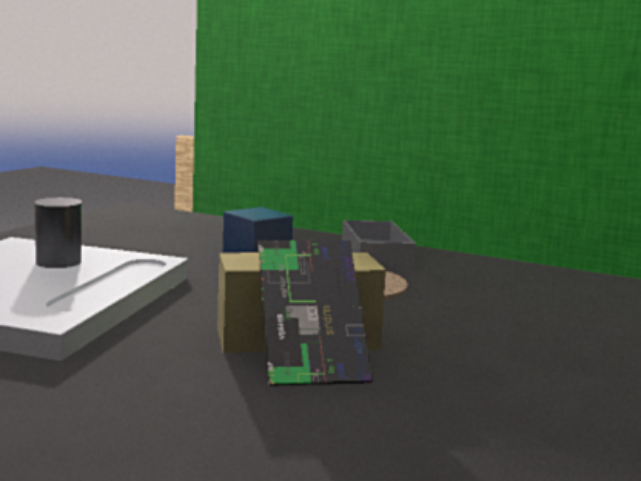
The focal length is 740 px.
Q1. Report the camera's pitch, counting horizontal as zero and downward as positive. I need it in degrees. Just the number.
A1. 13

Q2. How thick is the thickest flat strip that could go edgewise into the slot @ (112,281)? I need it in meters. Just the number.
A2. 0.034

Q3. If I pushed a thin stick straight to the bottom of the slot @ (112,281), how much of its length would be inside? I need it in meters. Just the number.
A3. 0.004

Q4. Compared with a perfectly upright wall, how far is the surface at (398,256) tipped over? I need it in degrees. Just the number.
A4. 0

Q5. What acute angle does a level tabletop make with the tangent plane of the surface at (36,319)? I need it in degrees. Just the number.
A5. 0

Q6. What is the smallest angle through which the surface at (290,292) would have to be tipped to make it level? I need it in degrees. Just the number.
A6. 46

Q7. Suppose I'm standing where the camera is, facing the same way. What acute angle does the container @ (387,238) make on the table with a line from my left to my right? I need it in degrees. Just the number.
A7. 82

